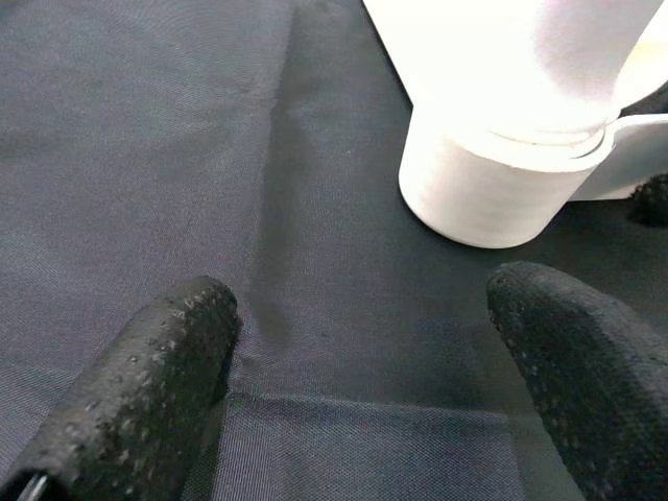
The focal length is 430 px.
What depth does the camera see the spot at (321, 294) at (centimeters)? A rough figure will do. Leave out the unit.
12
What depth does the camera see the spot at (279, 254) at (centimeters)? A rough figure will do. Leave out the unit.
13
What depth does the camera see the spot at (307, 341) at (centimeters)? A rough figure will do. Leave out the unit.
11
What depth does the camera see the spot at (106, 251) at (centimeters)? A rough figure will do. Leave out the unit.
13
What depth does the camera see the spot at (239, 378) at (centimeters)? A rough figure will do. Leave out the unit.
10
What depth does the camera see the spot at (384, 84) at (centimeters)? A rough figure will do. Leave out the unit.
21
